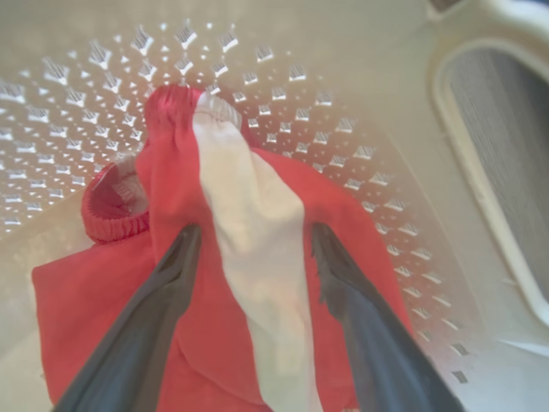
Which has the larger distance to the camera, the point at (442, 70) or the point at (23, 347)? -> The point at (442, 70), by depth.
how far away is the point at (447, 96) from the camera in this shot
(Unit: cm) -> It's about 28.2 cm away.
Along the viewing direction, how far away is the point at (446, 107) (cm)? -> About 28.7 cm.
